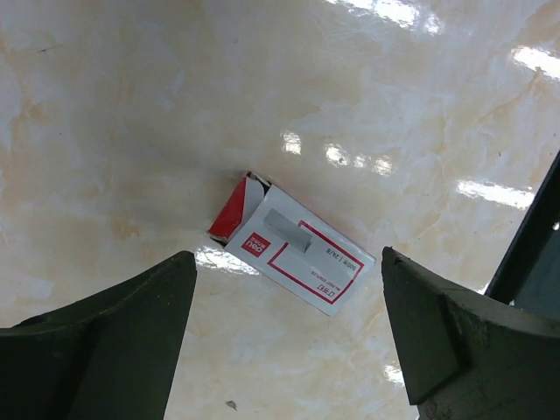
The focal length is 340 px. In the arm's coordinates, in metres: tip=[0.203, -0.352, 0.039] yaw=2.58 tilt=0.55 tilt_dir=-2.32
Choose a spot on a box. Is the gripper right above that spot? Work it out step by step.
Box: at (263, 227)
Where the gripper would land: (283, 239)
Offset right in the picture ~ -0.009 m
Offset up in the picture ~ 0.007 m
Picture right, in the arm's axes = (cos(yaw), sin(yaw)) = (cos(2.58), sin(2.58)) = (-0.846, 0.533)
Picture up, in the arm's axes = (-sin(yaw), cos(yaw)) = (-0.533, -0.846)
Move = offset right * picture right + offset up * picture up = -0.009 * (-0.846, 0.533) + 0.007 * (-0.533, -0.846) = (0.004, -0.011) m
Target = tip + move = (0.203, -0.352) + (0.004, -0.011) = (0.207, -0.363) m
Distance to move = sqrt(0.004**2 + (-0.011)**2) = 0.012 m
Lined up (within 0.02 m)? 0.012 < 0.02, so yes
